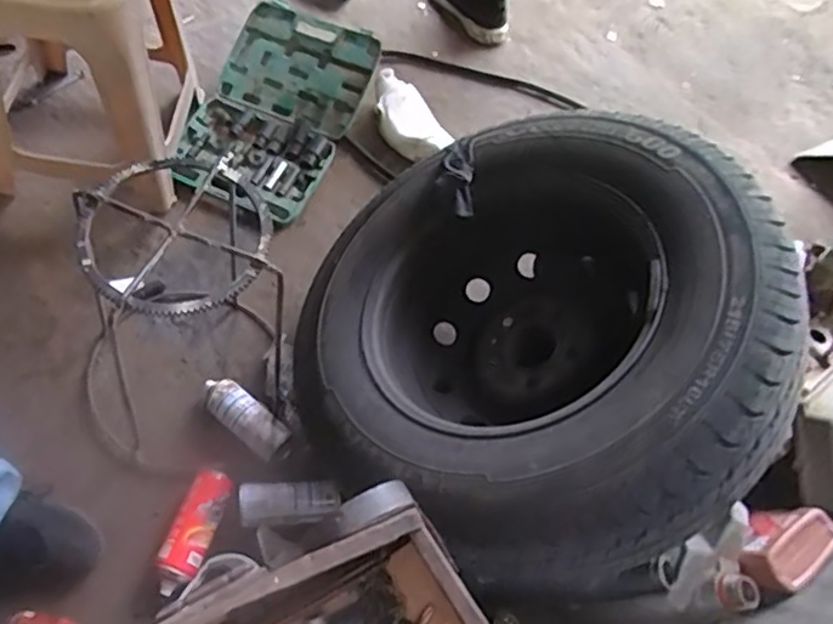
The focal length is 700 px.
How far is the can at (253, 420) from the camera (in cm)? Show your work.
Endpoints: (205, 382), (287, 453)
Real span ~ 18.2 cm
Span in pixels = sqrt((287 - 205)**2 + (453 - 382)**2) = 108 px
Distance from the camera = focal length * real span / span in pixels = 700 * 18.2 / 108 = 118.0 cm
